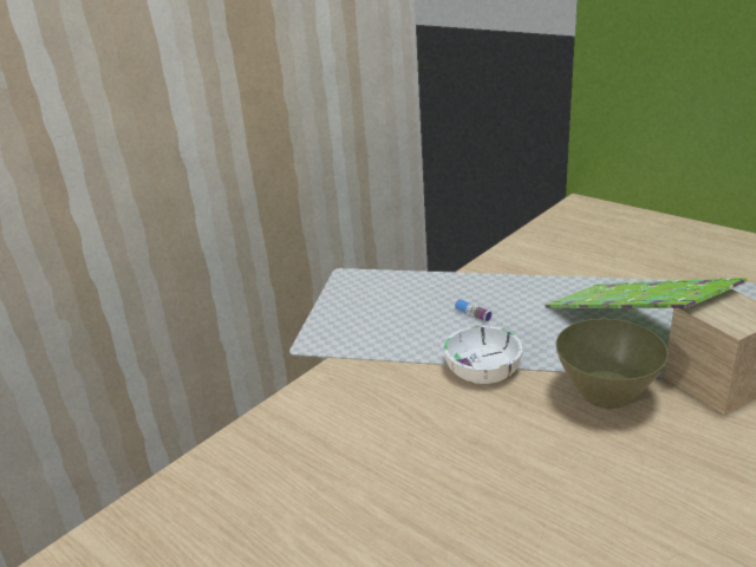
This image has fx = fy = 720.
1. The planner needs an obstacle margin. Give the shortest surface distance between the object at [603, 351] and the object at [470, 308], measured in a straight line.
14 centimetres
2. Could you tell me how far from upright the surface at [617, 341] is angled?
26°
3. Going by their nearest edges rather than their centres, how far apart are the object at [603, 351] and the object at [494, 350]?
5 centimetres
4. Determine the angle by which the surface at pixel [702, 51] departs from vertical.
0°
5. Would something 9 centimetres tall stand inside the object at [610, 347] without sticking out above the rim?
No
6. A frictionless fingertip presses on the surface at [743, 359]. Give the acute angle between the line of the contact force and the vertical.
90°
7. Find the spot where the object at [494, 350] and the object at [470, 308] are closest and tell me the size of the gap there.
5 centimetres
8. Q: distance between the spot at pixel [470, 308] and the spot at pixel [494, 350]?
8 centimetres
